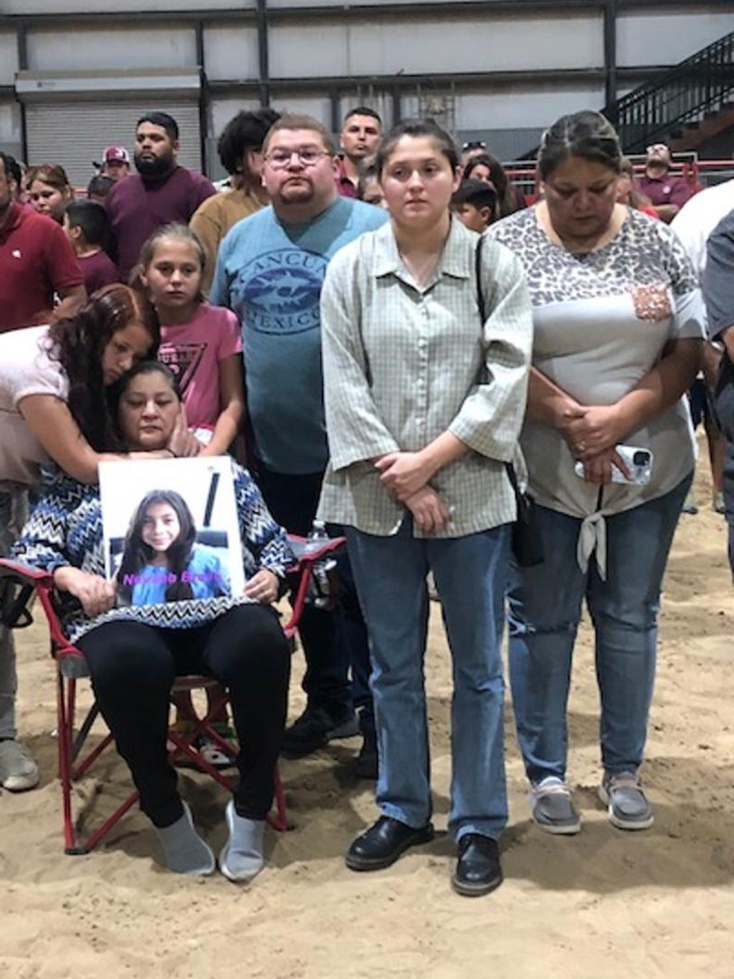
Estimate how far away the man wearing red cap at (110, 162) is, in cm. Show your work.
Opposite edges: (94, 165), (130, 165)
Physical size ≈ 25.4 cm
Apparent size = 130 - 94 = 36 px
Focal length ≈ 1220 px
Distance from the camera = focal length * physical size / apparent size = 1220 * 25.4 / 36 = 860.8 cm
